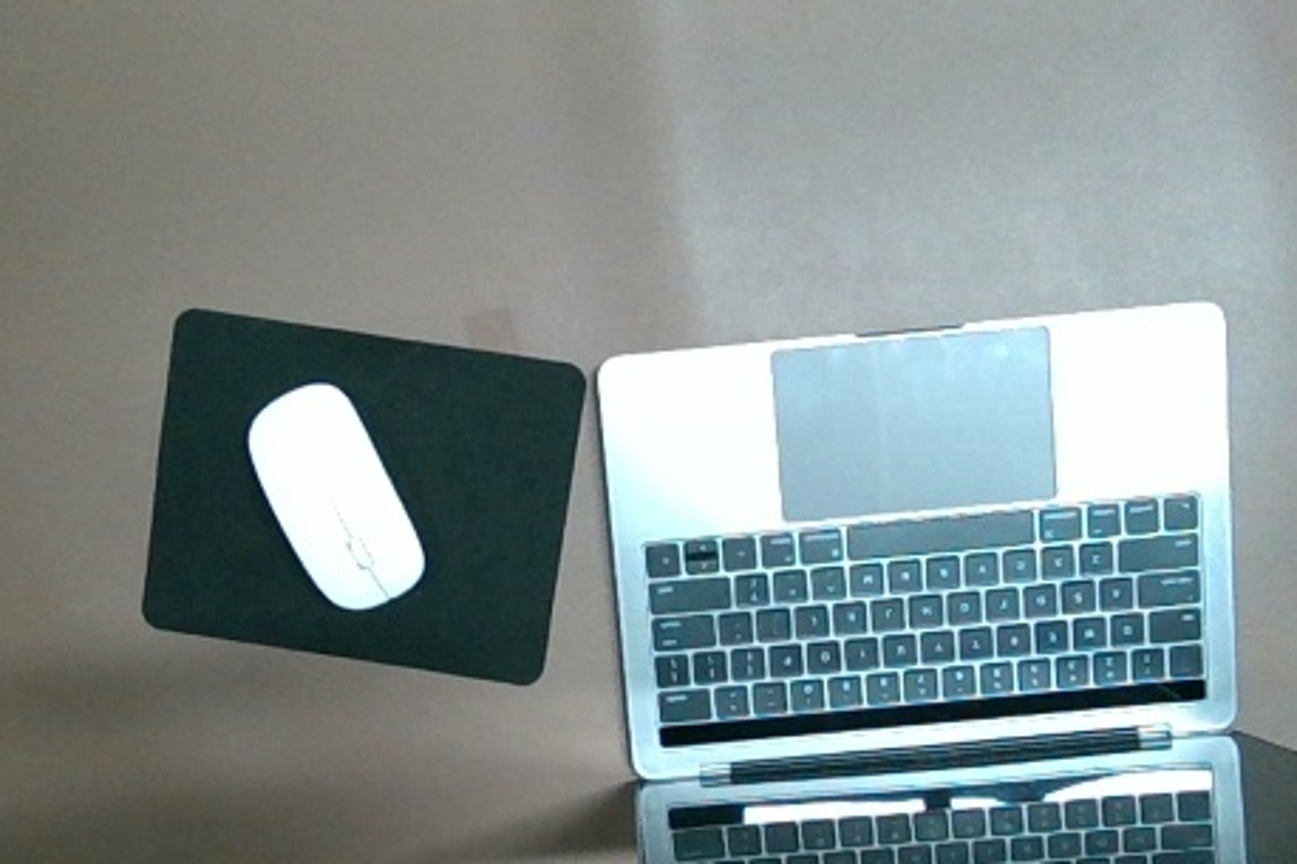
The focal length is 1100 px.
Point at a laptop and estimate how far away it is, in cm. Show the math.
Pixel: (924, 562)
Edge pixels: (620, 648), (1229, 592)
Span in pixels = √((1229 − 620)² + (648 − 592)²) = 612 px
Actual span ≈ 30.1 cm
Distance = focal length × actual span ÷ span in pixels = 1100 × 30.1 ÷ 612 = 54.1 cm
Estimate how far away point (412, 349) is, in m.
0.536
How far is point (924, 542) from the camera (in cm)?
53.6
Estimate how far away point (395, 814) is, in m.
0.562
